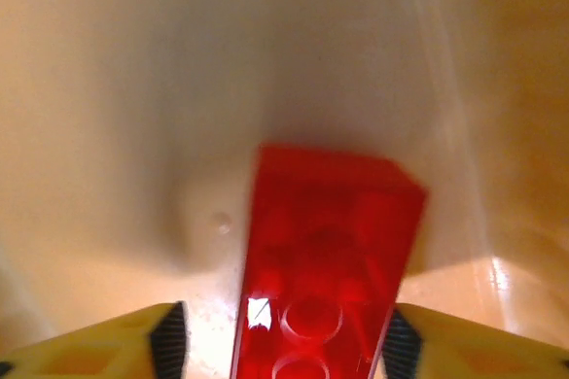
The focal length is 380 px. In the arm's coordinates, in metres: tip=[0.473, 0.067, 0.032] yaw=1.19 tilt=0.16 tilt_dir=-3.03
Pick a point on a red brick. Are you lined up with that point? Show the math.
Red brick: at (324, 274)
Going straight down, the gripper lands at: (283, 322)
Offset right in the picture ≈ 0.009 m
Offset up in the picture ≈ 0.022 m
Picture right, in the arm's axes = (cos(yaw), sin(yaw)) = (cos(1.19), sin(1.19)) = (0.372, 0.928)
Picture up, in the arm's axes = (-sin(yaw), cos(yaw)) = (-0.928, 0.372)
Move = offset right * picture right + offset up * picture up = 0.009 * (0.372, 0.928) + 0.022 * (-0.928, 0.372) = (-0.017, 0.017) m
Goal = tip + move = (0.473, 0.067) + (-0.017, 0.017) = (0.456, 0.084) m
Distance to move = sqrt((-0.017)^2 + 0.017^2) = 0.024 m
Lined up (within 0.02 m)? 0.024 >= 0.02, so no
